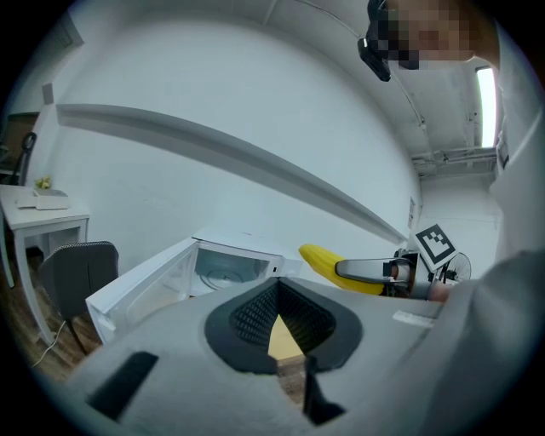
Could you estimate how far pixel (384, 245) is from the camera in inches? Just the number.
61.4
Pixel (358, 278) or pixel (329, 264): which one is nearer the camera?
pixel (358, 278)
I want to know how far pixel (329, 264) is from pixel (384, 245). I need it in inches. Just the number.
83.0
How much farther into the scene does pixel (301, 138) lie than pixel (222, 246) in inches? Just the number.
12.6
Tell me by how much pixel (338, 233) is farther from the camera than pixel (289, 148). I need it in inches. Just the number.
16.2
